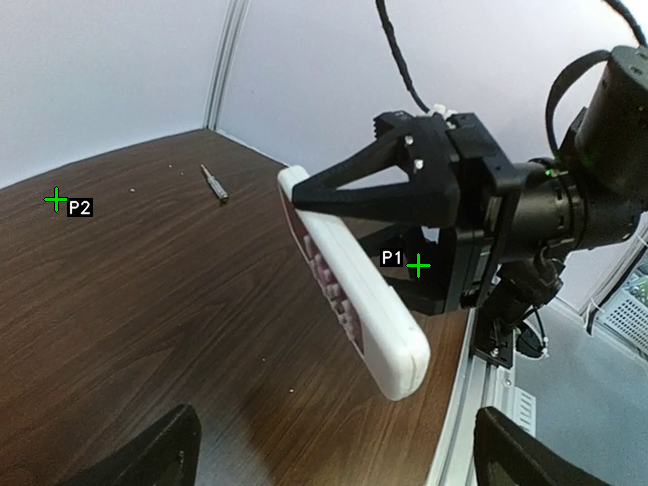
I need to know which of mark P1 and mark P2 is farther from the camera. mark P2
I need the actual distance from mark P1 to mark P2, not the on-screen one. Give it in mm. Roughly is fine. 512
